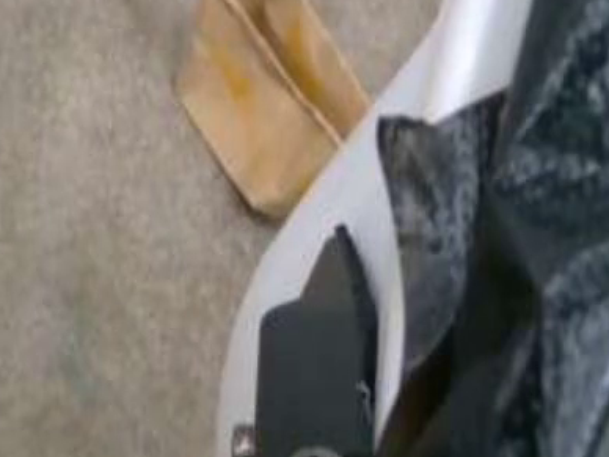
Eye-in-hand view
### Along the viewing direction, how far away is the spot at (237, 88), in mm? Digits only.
613

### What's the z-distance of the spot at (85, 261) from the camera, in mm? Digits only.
510

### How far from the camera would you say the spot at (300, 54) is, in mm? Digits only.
638

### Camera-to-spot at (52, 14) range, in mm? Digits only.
600

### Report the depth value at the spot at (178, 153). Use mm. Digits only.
596

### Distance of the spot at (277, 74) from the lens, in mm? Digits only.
609

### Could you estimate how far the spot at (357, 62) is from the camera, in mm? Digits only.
767

